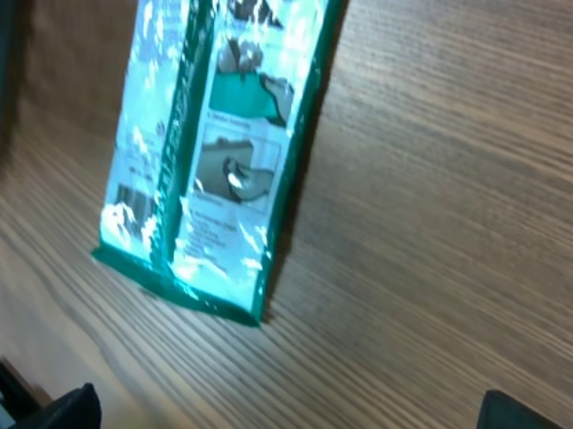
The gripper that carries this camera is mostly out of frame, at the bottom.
How far are the fingers' ends from the package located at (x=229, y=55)? Answer in millimeters. 202 mm
